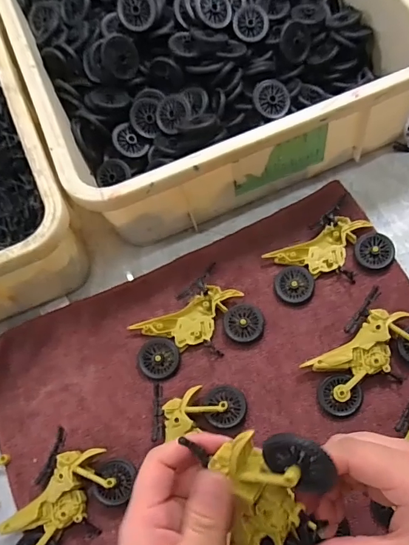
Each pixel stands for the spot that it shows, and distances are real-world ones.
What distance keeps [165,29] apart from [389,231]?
1.016 ft

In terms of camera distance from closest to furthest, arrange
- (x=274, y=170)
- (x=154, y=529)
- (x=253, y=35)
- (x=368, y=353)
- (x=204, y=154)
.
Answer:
(x=154, y=529) < (x=368, y=353) < (x=204, y=154) < (x=274, y=170) < (x=253, y=35)

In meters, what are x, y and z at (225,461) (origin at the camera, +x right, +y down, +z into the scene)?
(0.011, 0.100, 0.211)

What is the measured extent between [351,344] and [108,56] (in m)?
0.367

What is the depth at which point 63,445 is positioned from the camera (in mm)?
365

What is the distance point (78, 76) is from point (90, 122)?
5.9cm

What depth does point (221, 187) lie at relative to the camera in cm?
43.2

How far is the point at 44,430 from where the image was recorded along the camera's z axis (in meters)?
0.388

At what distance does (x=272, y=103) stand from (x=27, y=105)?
0.227 meters

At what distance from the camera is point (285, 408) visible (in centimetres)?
35.6

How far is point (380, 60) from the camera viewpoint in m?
0.493

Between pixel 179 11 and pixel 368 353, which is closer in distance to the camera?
pixel 368 353

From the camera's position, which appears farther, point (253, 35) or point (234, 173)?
point (253, 35)

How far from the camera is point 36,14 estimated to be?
562 mm

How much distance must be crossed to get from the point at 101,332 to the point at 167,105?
23.6 centimetres

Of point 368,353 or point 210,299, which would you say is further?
point 210,299

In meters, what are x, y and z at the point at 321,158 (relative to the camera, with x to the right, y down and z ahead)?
(0.122, -0.109, 0.450)

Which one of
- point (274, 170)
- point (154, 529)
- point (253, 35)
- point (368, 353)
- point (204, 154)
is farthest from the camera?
point (253, 35)

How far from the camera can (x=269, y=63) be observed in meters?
0.496

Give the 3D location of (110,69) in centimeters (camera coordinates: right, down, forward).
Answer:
(-8.5, -19.0, 49.0)

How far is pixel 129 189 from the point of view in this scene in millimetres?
380

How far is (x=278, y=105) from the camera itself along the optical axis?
0.466m

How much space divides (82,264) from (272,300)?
0.189 m
